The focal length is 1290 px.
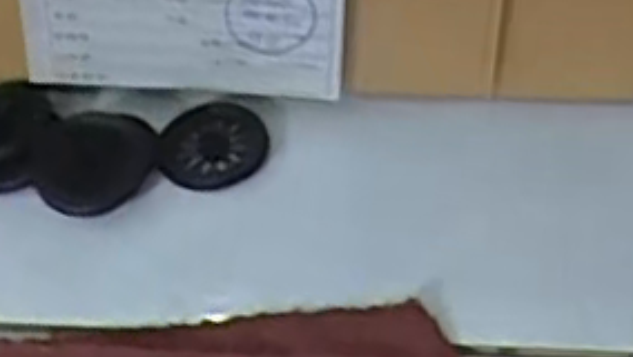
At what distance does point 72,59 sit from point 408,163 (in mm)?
122

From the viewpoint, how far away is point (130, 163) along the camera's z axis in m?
0.429

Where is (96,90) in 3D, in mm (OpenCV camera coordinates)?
(-78, -31, 454)

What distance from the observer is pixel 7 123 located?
17.48 inches

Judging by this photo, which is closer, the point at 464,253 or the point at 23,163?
the point at 23,163

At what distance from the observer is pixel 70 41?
17.20 inches

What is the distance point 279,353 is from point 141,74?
12.2 centimetres

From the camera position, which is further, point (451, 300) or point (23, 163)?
point (451, 300)

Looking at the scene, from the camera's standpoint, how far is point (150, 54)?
1.450 feet

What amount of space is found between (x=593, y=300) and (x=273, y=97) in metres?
0.144

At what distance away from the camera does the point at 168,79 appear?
1.473 ft

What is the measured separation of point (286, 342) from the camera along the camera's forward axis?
1.250 ft

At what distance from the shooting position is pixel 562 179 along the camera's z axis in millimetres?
453

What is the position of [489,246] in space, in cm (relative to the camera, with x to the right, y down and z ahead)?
(6.2, 2.4, 47.5)

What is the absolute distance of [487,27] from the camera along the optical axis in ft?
1.530

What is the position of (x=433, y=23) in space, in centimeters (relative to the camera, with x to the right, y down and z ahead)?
(4.1, -5.5, 46.4)

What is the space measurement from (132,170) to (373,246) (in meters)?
0.096

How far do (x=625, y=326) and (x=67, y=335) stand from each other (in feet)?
0.725

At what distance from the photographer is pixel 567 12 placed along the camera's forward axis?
1.455ft
